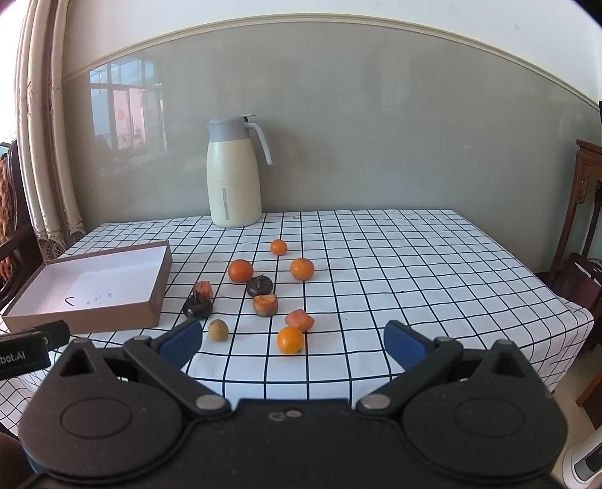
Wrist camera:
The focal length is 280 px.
Query: What depth does the camera see the point at (302, 304) at (inches)?
Result: 16.1 in
Query: Which is farther away in this picture, the point at (199, 139) or the point at (227, 316)?
Result: the point at (199, 139)
Query: Roughly how far is the point at (302, 304) from the point at (256, 105) in the actual scene (inches)?
Result: 21.2 in
Query: Of the point at (224, 321) and the point at (256, 105), which has the smaller depth?
Result: the point at (224, 321)
Query: Would you say the point at (272, 153) sits under 20 in away from the camera?
Result: no
Query: depth of the point at (526, 273)
I need it in inches.
Result: 16.7 in
